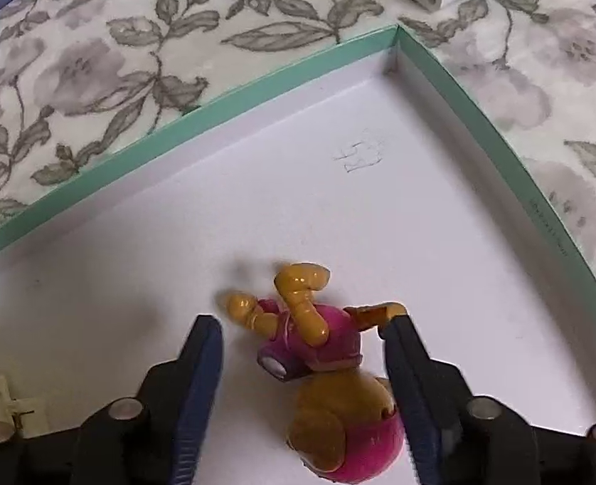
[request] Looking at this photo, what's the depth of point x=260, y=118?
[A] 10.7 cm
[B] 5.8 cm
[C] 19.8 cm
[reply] C
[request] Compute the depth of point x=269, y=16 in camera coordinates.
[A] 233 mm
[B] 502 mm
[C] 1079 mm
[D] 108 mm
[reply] A
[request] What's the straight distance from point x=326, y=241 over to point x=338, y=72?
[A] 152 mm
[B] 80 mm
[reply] B
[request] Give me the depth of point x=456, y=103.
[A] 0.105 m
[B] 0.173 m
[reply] B
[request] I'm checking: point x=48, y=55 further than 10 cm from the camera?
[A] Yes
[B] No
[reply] A
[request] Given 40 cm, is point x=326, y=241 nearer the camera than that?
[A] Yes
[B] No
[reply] A
